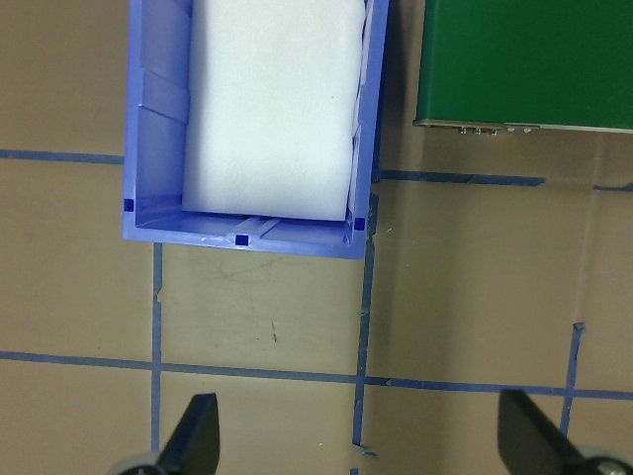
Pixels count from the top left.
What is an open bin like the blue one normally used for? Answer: It is normally used for holding and storing small items or parts.
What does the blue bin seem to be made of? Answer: Hard plastic
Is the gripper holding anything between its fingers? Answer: No, there is nothing between the gripper's fingers.
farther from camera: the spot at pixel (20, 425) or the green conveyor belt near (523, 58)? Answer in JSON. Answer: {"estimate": "spot at pixel (20, 425)"}
